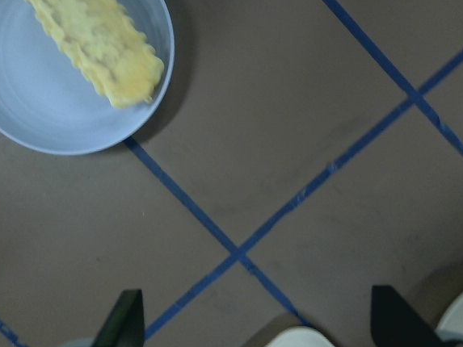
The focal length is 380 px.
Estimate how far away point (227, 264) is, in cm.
38.7
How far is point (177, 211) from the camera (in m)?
0.383
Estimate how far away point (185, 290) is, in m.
0.390
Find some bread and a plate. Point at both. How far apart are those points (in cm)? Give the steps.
Bread: pixel (78, 11), depth ≈ 31.9 cm
Plate: pixel (25, 85), depth ≈ 36.9 cm
Offset across the image ≈ 9.0 cm
Depth offset = 36.9 - 31.9 = 5.0 cm
Distance = sqrt(offset across the image^2 + depth offset^2) = sqrt(9.0^2 + 5.0^2) = 10.3 cm
